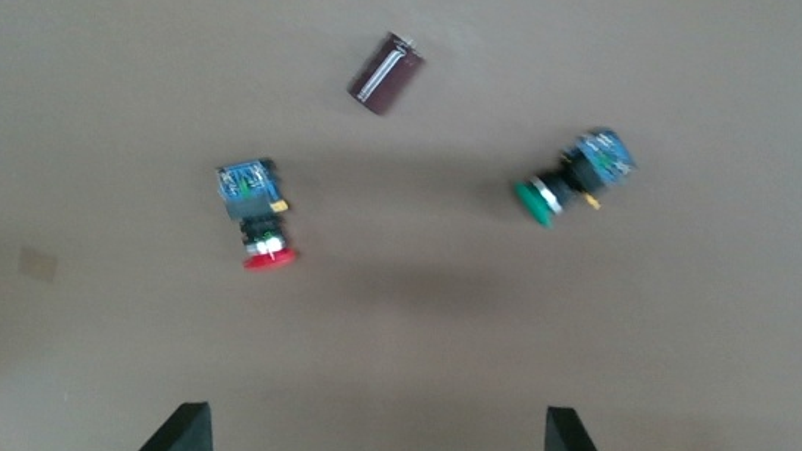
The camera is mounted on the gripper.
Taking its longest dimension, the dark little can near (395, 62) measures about 5 cm.
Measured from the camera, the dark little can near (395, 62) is 39 cm away.
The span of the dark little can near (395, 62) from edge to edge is 3 cm.
